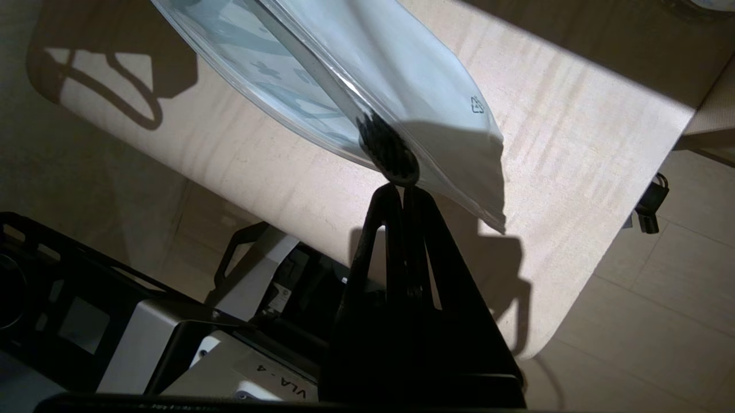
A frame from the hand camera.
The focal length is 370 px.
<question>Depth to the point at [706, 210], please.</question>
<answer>0.955 m</answer>
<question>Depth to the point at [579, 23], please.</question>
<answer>0.241 m</answer>
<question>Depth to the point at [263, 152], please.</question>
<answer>0.287 m</answer>
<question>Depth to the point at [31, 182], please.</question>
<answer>1.312 m</answer>
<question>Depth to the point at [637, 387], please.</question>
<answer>1.039 m</answer>
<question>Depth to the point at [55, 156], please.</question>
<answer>1.283 m</answer>
